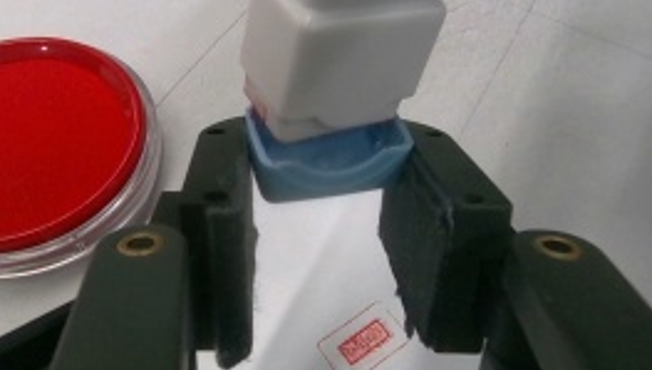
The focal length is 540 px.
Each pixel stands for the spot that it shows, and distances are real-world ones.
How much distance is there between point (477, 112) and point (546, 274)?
0.404 ft

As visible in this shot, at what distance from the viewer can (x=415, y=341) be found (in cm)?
14.2

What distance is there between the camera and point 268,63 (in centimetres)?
8.0

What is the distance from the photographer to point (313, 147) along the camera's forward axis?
0.090 m

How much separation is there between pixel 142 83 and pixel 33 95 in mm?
33

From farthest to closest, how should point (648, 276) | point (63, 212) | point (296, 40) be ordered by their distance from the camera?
point (648, 276), point (63, 212), point (296, 40)

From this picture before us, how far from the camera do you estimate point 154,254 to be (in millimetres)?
71

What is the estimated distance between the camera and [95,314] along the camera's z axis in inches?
2.35

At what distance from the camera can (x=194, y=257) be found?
7.9 cm

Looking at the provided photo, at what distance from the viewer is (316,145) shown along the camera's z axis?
0.291 ft

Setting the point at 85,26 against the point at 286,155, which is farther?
the point at 85,26

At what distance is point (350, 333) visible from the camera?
142 millimetres

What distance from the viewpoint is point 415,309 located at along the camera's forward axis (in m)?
0.094

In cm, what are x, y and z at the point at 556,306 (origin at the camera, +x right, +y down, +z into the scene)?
(2.8, 1.5, 6.6)

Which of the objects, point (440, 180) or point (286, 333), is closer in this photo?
point (440, 180)

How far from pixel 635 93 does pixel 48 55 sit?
0.201m

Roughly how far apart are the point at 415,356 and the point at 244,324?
0.072 meters

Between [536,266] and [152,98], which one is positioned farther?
[152,98]

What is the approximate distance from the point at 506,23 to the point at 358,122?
0.506 ft

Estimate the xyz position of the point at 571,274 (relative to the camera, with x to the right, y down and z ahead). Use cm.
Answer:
(3.2, 1.2, 7.3)

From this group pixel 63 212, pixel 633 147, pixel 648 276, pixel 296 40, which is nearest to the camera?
pixel 296 40

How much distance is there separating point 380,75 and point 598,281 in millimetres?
41

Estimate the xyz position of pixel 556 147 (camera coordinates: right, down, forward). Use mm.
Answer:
(75, -12, 183)
